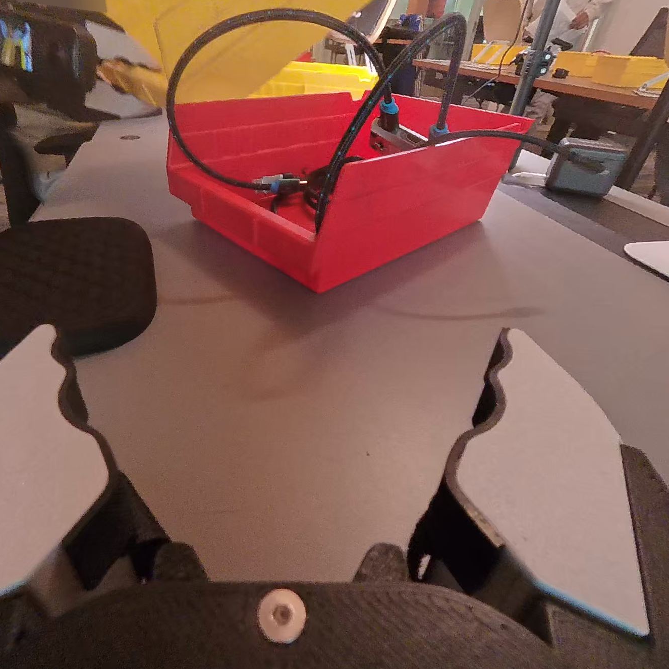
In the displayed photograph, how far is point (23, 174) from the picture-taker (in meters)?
0.883

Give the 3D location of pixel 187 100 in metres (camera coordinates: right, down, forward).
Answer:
(-0.144, -0.221, 0.369)

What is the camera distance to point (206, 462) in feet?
0.620

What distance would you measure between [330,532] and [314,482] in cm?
2.4

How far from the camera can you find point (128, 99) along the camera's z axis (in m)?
0.403

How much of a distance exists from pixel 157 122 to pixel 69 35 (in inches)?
21.41

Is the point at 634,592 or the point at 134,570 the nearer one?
the point at 634,592

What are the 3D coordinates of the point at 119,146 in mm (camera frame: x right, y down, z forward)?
(-344, -295, 596)

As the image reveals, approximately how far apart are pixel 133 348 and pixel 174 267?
107 mm

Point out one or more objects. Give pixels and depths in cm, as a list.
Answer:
- black padded armrest [49, 276]: 26.1 cm
- grey switch [394, 134]: 39.5 cm
- grey table [295, 402]: 22.9 cm
- small grey box [583, 166]: 58.0 cm
- red bin [389, 208]: 32.4 cm

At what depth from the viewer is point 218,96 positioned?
1.266 ft

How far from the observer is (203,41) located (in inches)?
10.17

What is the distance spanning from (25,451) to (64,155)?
1.040 meters

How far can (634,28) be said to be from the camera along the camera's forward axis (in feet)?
14.791

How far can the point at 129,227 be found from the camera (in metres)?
0.341

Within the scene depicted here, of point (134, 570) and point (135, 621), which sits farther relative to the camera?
point (134, 570)

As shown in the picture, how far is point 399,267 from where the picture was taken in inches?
14.76
